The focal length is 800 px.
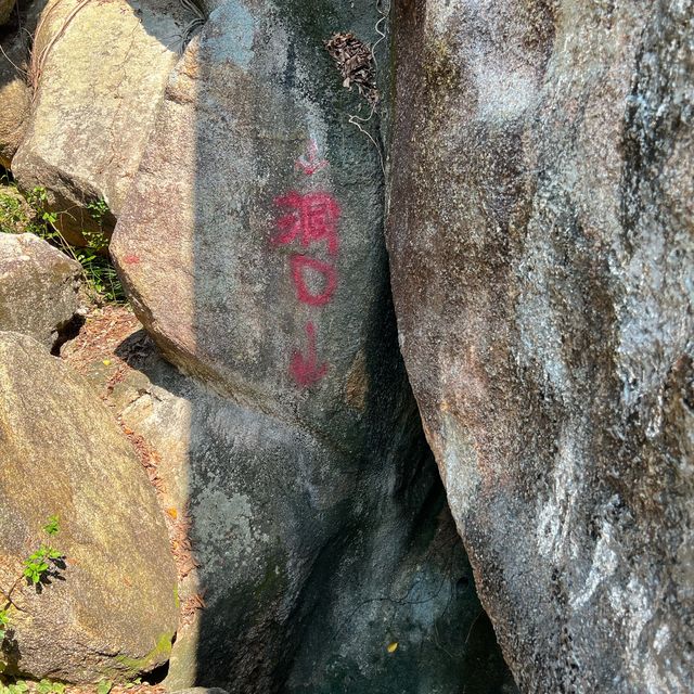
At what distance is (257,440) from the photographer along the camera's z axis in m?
3.36

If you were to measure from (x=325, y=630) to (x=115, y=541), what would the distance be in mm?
1016

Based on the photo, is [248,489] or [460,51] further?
[248,489]

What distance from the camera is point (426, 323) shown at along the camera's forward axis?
2.46 m

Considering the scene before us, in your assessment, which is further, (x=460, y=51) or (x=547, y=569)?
(x=460, y=51)

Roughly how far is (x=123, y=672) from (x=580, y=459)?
204 cm

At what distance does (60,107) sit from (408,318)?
120 inches

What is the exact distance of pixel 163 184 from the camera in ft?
10.8

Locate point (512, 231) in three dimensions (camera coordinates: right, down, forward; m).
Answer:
(0.41, -0.29, 1.98)

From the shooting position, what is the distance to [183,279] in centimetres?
332

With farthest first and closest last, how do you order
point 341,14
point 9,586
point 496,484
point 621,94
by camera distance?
point 341,14 > point 9,586 > point 496,484 > point 621,94

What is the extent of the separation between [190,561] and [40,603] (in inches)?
28.2

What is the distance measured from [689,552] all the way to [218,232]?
235cm

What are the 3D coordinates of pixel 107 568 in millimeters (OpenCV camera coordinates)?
(-880, 816, 2928)

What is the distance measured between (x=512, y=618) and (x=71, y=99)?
13.0 ft

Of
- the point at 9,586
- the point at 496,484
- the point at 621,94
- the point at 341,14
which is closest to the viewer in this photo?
the point at 621,94

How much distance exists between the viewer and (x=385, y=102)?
3133mm

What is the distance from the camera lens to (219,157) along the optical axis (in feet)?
10.6

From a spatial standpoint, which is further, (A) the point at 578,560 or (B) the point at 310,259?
(B) the point at 310,259

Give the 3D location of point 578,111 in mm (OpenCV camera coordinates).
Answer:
(505, -514, 1733)

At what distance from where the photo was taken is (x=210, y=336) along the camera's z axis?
3342 mm

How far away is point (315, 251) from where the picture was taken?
320cm

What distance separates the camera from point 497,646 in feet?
11.1
